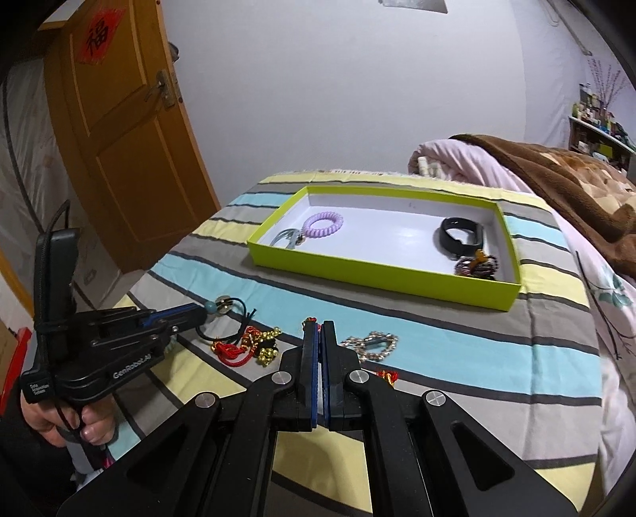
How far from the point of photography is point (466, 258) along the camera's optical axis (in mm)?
215

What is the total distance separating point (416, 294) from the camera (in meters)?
0.203

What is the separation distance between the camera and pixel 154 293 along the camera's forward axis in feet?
0.923

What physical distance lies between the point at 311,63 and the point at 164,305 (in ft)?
4.045

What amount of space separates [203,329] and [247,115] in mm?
1219

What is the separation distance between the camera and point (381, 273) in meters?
0.202

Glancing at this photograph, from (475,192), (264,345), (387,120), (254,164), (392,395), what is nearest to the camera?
(392,395)

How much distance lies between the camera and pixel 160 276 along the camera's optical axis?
30.8 centimetres

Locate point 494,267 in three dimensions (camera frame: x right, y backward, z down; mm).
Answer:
(161, -179, 0)

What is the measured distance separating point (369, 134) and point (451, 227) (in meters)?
1.106

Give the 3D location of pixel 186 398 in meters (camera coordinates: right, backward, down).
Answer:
(-0.110, -0.164, 0.111)

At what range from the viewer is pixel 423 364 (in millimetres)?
157

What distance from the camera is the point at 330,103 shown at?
103.9cm

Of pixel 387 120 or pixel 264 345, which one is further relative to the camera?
pixel 387 120

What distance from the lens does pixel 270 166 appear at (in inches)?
49.56

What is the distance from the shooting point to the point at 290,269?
0.257 metres

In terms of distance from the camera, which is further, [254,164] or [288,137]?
[254,164]

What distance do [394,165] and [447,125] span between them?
1.387 feet

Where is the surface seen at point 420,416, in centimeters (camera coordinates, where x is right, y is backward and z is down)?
(3.3, -6.1, 4.7)

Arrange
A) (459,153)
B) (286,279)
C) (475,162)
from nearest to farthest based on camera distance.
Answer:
(286,279) → (475,162) → (459,153)

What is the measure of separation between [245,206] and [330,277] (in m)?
0.263

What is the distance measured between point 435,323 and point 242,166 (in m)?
1.333
